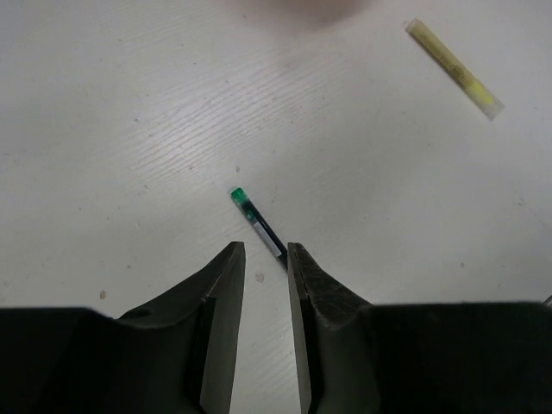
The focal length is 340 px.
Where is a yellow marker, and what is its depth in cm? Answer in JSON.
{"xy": [481, 97], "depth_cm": 31.9}
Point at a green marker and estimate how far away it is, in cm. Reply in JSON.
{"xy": [238, 194], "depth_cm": 25.2}
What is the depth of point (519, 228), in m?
0.309
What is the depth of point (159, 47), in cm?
25.8
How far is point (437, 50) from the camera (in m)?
0.315
